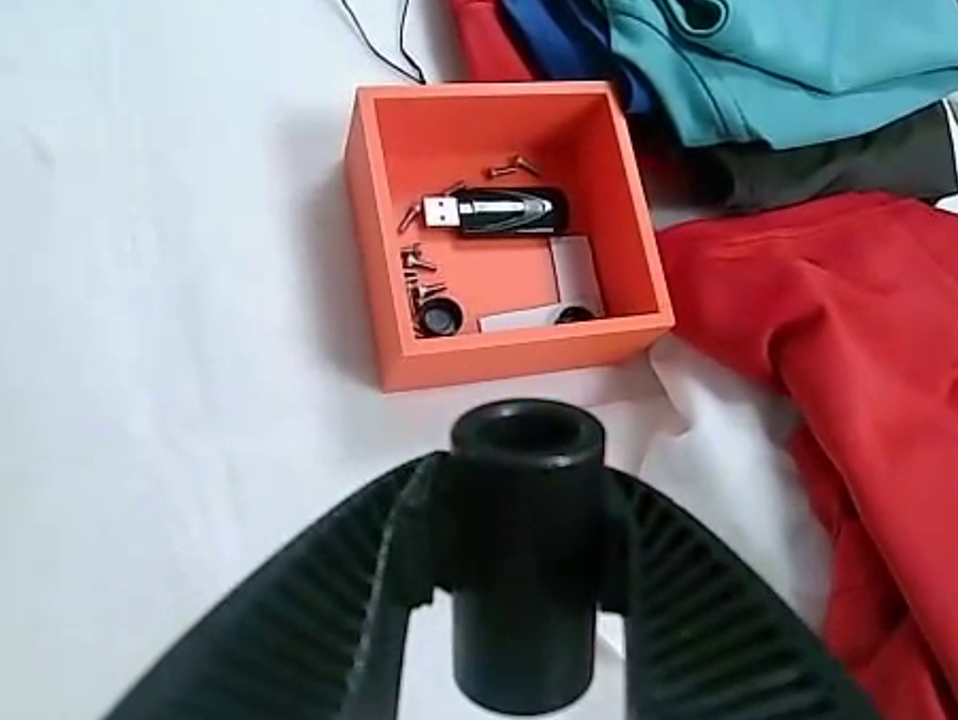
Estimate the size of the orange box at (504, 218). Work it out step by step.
Actual size ~ 10.7 cm
Edges: (487, 86), (526, 373)
Size in pixels = sqrt((526 - 487)**2 + (373 - 86)**2) = 290 px
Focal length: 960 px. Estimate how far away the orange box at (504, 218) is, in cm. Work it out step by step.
Depth = focal length * actual size / size in pixels = 960 * 10.7 / 290 = 35.4 cm
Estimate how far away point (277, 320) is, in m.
0.354
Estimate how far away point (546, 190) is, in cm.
38.9
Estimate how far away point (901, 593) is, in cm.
29.1
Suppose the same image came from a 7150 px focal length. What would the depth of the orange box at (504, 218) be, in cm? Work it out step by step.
Depth = focal length * actual size / size in pixels = 7150 * 10.7 / 290 = 263.8 cm
